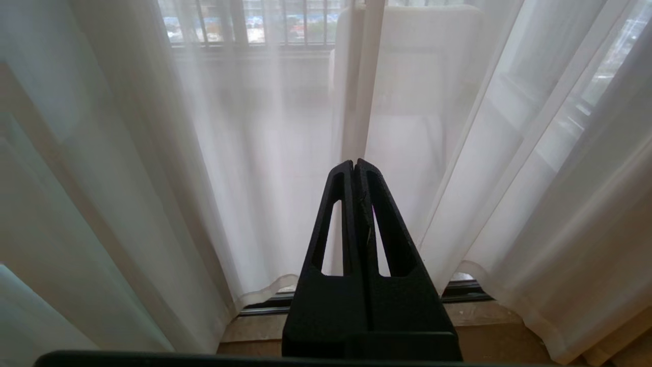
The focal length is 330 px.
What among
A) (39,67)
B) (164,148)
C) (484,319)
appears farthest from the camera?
(484,319)

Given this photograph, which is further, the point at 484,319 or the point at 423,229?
the point at 484,319

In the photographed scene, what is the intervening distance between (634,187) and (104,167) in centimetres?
90.1

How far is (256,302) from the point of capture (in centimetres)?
89.3

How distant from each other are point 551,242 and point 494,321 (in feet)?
1.165

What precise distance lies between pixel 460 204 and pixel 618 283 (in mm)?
433

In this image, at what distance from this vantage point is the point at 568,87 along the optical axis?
0.525 metres

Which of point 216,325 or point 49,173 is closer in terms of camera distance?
point 49,173

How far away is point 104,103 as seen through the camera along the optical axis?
0.428m

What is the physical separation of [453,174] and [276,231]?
0.380 metres

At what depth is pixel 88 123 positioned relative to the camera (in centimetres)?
42.3

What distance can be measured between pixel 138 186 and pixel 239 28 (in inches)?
11.40

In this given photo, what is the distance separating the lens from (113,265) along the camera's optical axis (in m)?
0.532

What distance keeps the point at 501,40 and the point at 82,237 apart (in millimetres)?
645

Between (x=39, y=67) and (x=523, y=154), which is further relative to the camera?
(x=523, y=154)

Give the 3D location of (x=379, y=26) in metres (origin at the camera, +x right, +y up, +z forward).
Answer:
(0.061, 0.188, 0.390)

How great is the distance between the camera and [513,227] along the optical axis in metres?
0.788

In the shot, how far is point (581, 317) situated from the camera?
843mm

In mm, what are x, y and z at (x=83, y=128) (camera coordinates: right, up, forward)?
(-311, 73, 419)

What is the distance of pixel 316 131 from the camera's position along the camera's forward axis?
519mm

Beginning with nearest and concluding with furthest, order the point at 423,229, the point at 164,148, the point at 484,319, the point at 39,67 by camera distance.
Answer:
1. the point at 39,67
2. the point at 164,148
3. the point at 423,229
4. the point at 484,319

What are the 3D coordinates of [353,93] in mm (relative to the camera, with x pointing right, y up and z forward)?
(36, 126, 453)

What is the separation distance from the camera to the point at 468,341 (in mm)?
959
